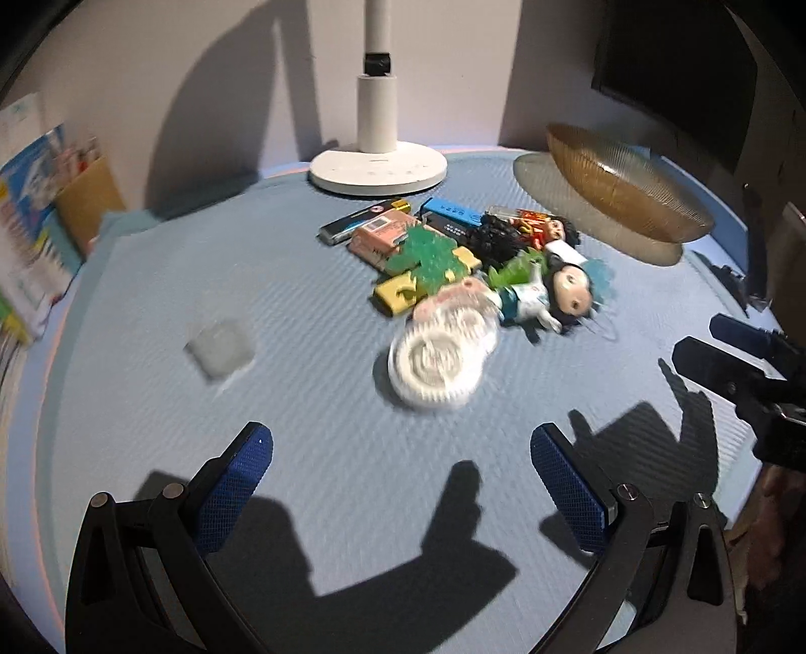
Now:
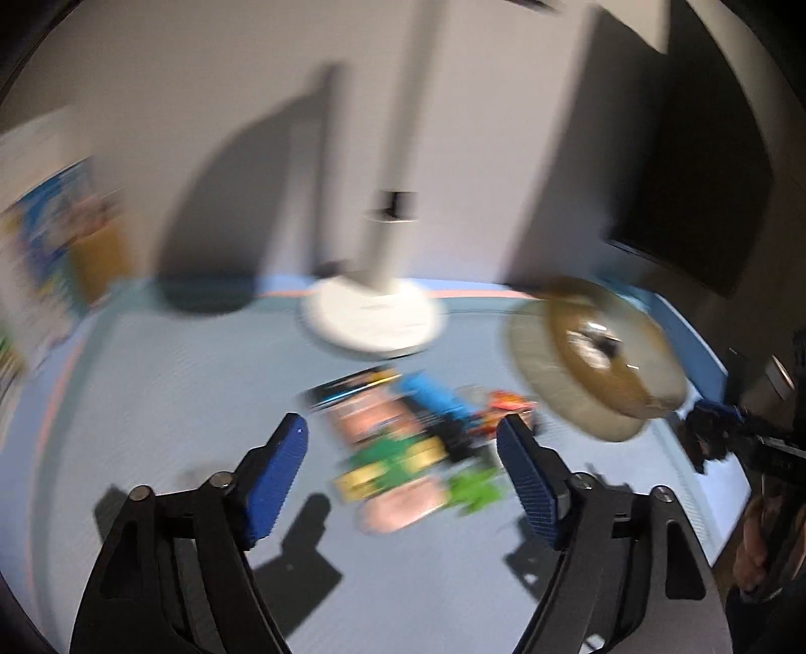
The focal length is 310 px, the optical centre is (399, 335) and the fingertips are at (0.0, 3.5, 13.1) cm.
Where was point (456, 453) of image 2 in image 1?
[496, 252]
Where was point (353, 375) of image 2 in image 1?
[369, 207]
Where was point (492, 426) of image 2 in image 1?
[527, 231]
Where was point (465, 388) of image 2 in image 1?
[487, 211]
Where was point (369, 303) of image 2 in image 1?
[369, 158]
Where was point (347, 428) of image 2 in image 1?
[375, 241]
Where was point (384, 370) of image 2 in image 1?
[399, 199]
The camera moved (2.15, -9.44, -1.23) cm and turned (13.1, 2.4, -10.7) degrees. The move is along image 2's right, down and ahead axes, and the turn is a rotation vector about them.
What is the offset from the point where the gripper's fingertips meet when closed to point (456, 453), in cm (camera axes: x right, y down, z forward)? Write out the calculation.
In image 1: (496, 252)
Lens distortion: too large to triangulate
Depth ~ 23.9 cm
Right of the camera ~ 4.7 cm
Down from the camera ~ 9.6 cm
From the fingertips = (right, down, depth) - fingertips = (4.7, 9.6, 23.9) - (0.0, 3.5, 13.1) = (4.7, 6.1, 10.8) cm
Is that point where the fingertips would close? no
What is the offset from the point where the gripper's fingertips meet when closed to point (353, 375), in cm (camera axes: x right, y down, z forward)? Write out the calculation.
In image 1: (369, 207)
Lens distortion: too large to triangulate
Depth ~ 28.7 cm
Right of the camera = (x - centre x) * depth / focal length = (353 - 399) * 28.7 / 310 = -4.3 cm
Down from the camera = (y - centre y) * depth / focal length = (375 - 335) * 28.7 / 310 = 3.7 cm
From the fingertips = (right, down, depth) - fingertips = (-4.3, 3.7, 28.7) - (0.0, 3.5, 13.1) = (-4.3, 0.2, 15.6) cm
Is that point where the fingertips would close? no
